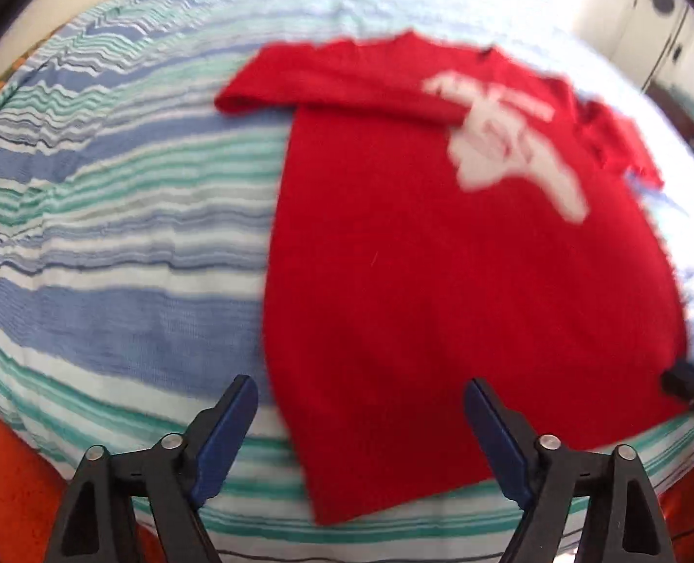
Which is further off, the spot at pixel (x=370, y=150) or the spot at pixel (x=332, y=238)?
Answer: The spot at pixel (x=370, y=150)
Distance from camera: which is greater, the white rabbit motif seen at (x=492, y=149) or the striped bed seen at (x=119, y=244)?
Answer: The white rabbit motif
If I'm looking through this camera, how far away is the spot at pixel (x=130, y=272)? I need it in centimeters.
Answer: 14.9 centimetres
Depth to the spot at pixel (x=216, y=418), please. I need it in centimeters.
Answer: 7.9 centimetres
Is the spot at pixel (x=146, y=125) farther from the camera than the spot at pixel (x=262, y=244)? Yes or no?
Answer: Yes
